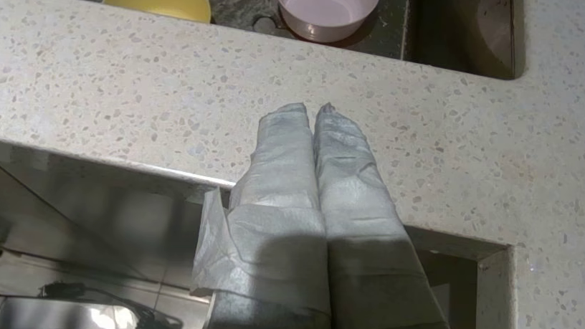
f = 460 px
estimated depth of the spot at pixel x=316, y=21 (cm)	55
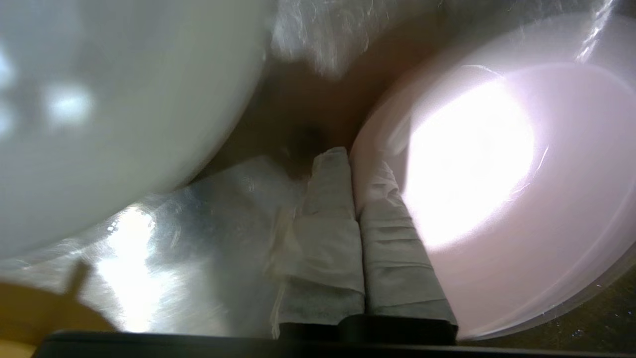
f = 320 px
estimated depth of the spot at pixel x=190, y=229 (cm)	13
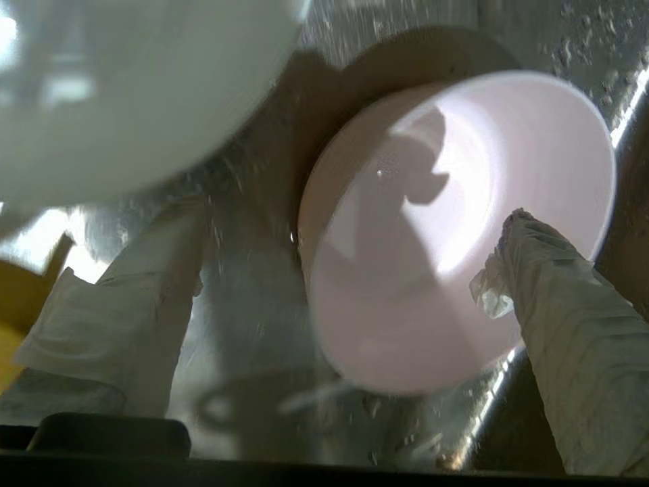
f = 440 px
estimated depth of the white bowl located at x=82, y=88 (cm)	12
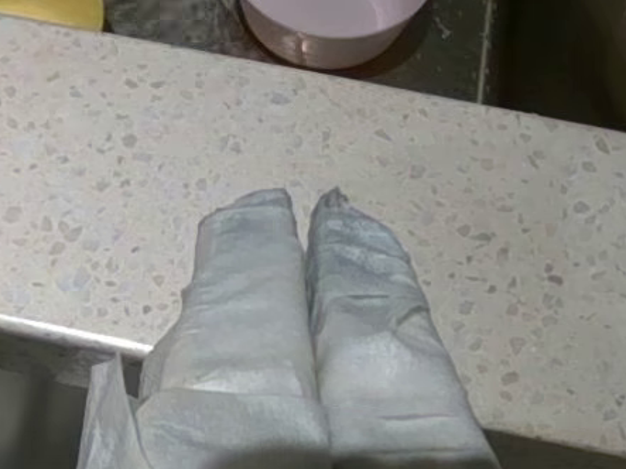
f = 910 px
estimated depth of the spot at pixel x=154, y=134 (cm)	26
